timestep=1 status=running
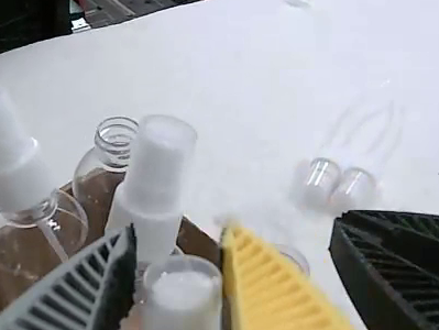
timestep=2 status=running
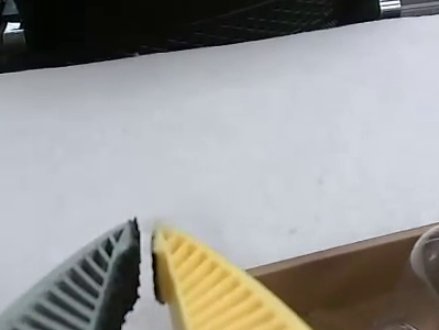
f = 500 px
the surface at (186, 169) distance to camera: 0.343 meters
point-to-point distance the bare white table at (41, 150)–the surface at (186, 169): 0.110 meters
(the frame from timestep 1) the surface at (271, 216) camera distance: 0.343 meters
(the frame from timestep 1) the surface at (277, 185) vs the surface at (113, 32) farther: The surface at (113, 32)
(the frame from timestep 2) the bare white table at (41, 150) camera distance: 0.356 meters
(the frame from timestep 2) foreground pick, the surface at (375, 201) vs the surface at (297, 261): The surface at (297, 261)
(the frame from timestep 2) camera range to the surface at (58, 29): 0.654 meters
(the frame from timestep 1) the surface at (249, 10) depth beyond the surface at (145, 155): 0.387 meters
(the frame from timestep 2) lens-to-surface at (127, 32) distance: 0.656 meters
